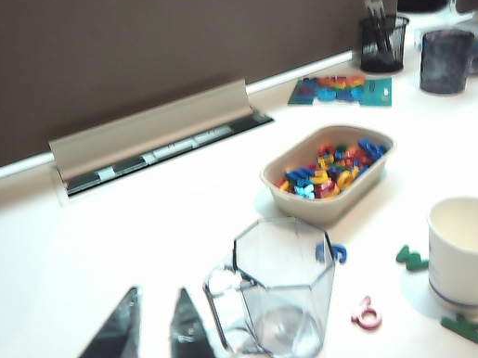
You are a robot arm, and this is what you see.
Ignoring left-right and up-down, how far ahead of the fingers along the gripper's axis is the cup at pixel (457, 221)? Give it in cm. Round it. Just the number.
24
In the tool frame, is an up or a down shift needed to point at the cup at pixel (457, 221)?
down
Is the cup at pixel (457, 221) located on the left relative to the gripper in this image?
no
